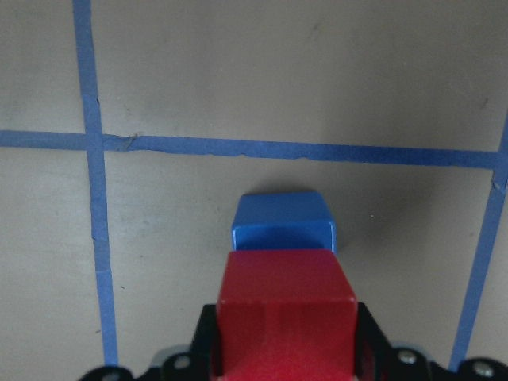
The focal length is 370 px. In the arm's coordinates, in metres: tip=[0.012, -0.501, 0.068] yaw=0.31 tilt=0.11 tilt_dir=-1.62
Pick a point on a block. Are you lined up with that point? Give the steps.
Block: pixel (272, 221)
Going straight down, the gripper lands at: (282, 323)
Error right in the image ~ -0.004 m
Error up in the image ~ 0.038 m
Image right, in the arm's axes = (cos(yaw), sin(yaw)) = (cos(0.31), sin(0.31)) = (0.952, 0.305)
Image up, in the arm's axes = (-sin(yaw), cos(yaw)) = (-0.305, 0.952)
Move = error right * image right + error up * image up = -0.004 * (0.952, 0.305) + 0.038 * (-0.305, 0.952) = (-0.015, 0.035) m
Target = tip + move = (0.012, -0.501) + (-0.015, 0.035) = (-0.003, -0.466) m
Length of the move = sqrt((-0.015)**2 + 0.035**2) = 0.038 m
Lined up (within 0.02 m)? 0.038 >= 0.02, so no
